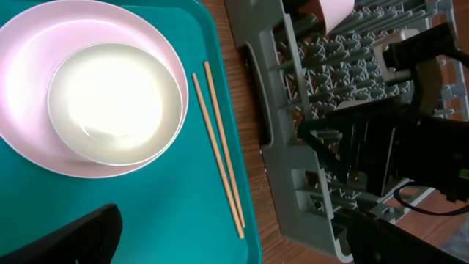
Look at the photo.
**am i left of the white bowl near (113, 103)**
No

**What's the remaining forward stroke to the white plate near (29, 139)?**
12.6 cm

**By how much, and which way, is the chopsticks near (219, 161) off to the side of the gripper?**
2.1 cm to the left

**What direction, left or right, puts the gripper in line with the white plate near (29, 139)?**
Left

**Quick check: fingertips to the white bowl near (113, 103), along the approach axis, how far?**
18.1 cm

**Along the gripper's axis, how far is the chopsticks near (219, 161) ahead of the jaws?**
20.3 cm

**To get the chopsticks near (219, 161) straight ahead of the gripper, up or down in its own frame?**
Down

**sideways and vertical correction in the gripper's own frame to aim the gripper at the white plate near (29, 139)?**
19.4 cm to the left, 3.2 cm down

